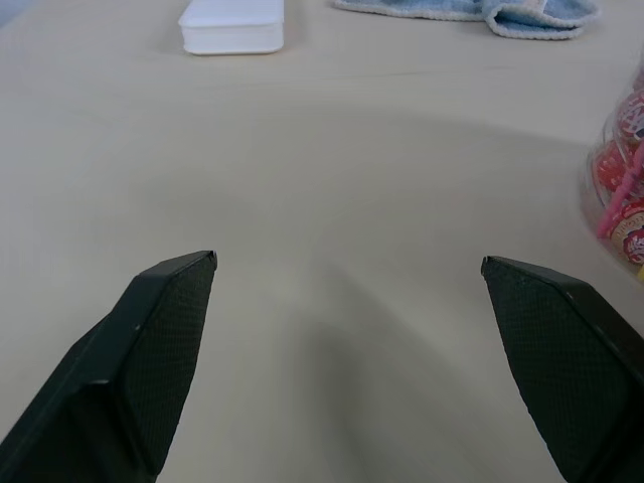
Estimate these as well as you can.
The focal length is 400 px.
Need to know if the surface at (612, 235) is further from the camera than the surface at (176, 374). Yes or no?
yes
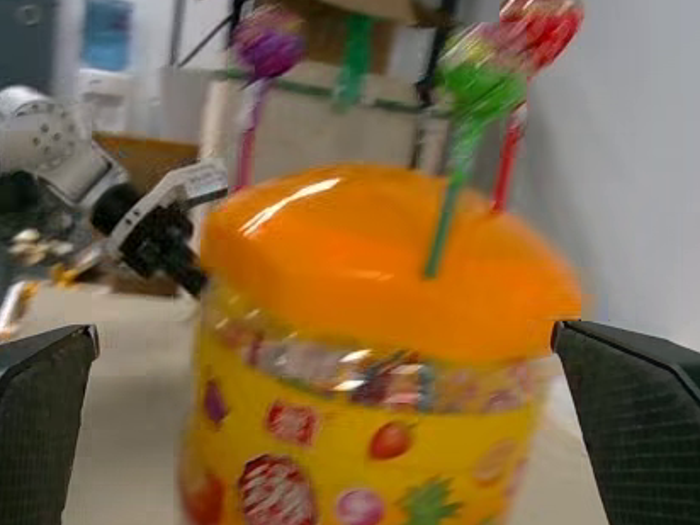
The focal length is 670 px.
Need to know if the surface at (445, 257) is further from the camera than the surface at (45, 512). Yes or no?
yes
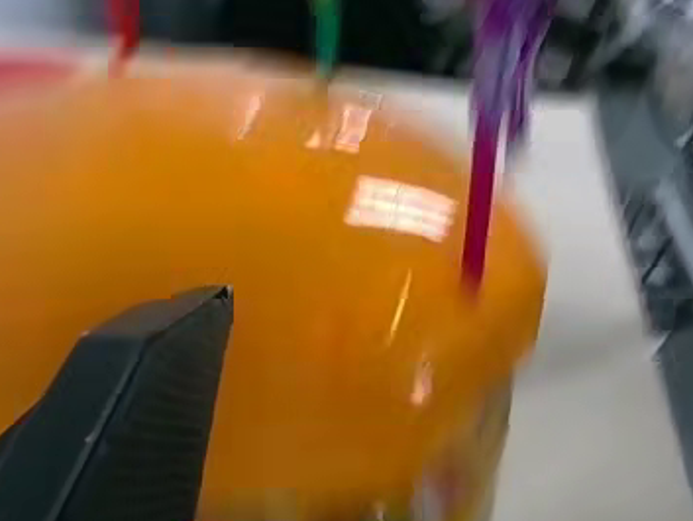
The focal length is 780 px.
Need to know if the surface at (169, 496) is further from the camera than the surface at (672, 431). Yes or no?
no
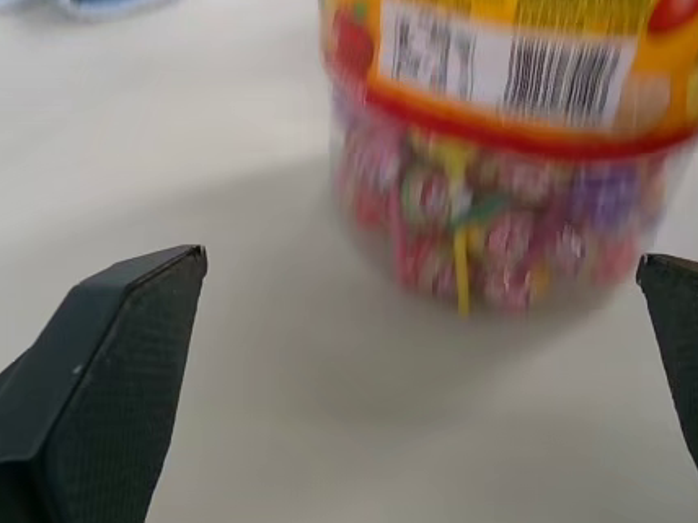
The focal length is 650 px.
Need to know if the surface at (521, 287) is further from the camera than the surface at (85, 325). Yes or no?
yes
